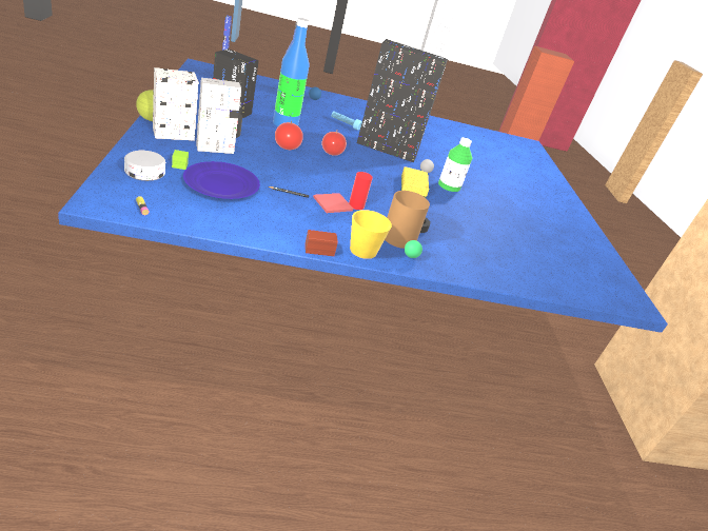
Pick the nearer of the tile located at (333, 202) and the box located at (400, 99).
The tile.

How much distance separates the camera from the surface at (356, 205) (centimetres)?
133 cm.

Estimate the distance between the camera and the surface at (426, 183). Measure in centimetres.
148 cm.

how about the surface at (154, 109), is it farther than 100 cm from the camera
Yes.

